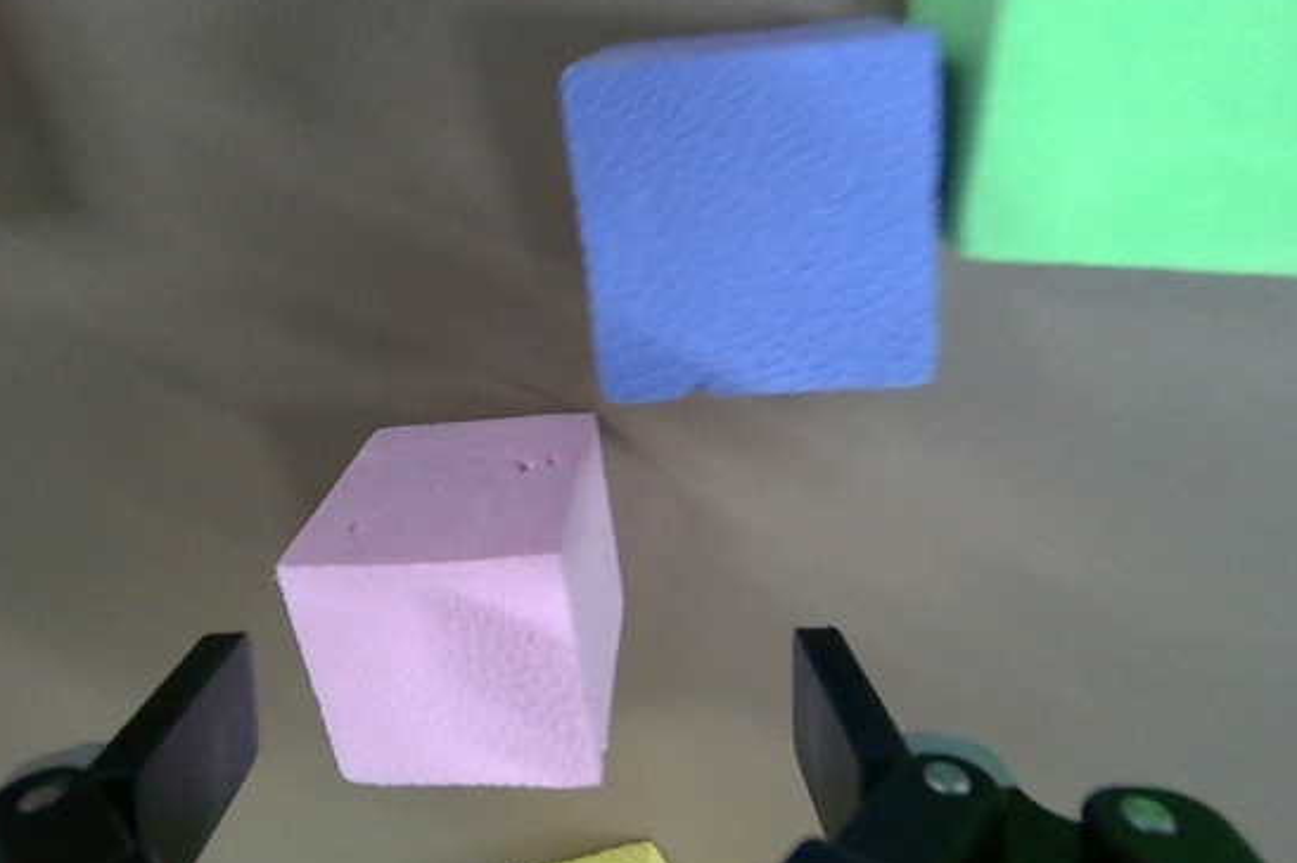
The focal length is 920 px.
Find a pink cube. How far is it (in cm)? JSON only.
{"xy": [458, 629], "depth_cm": 18.2}
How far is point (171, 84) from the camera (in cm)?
21.7
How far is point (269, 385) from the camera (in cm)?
24.2
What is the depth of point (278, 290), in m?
0.232
